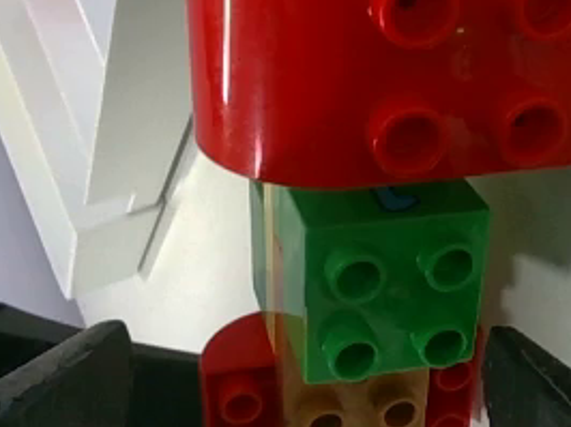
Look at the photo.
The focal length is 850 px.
**Question:** How far from the camera would you say the point at (140, 331) is?
**Answer:** 57.7 centimetres, roughly.

**Question:** the point at (243, 207) vs the point at (61, 365), which is further away
**Answer:** The point at (243, 207).

**Question:** Is the point at (338, 93) nearer the camera than the point at (181, 26), or is it the reverse?
**Answer:** Pretty sure it's the point at (338, 93).

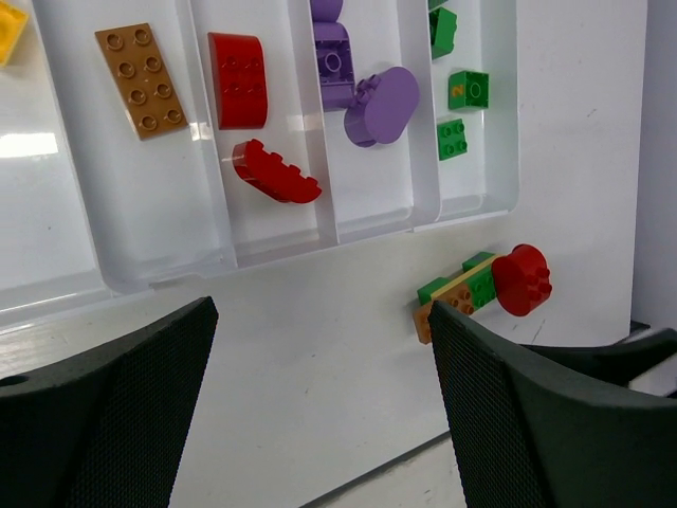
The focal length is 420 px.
**Question:** How far from the camera would you say the point at (94, 352) is?
**Answer:** 9.4 centimetres, roughly.

**Question:** the point at (113, 36) vs the point at (485, 212), which is further away
**Answer:** The point at (485, 212).

**Question:** Is the point at (124, 405) nearer the camera than the point at (127, 21), or is it the reverse?
**Answer:** Pretty sure it's the point at (124, 405).

